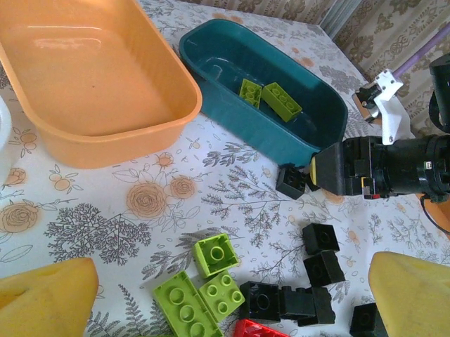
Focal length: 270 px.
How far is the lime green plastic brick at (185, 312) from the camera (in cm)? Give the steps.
Physical span ~ 3.3 cm
Edge pixels: (169, 323), (203, 302)
Apparent span = sqrt((203 - 169)**2 + (323 - 302)**2) = 40 px
Depth = focal length * physical span / apparent span = 270 * 3.3 / 40 = 22.3 cm
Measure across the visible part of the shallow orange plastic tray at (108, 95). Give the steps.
Physical span ~ 16.3 cm
Edge pixels: (12, 84), (196, 84)
Apparent span = 196 - 12 = 184 px
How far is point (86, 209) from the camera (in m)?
0.25
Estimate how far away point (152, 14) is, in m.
0.46
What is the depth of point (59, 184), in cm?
25.2
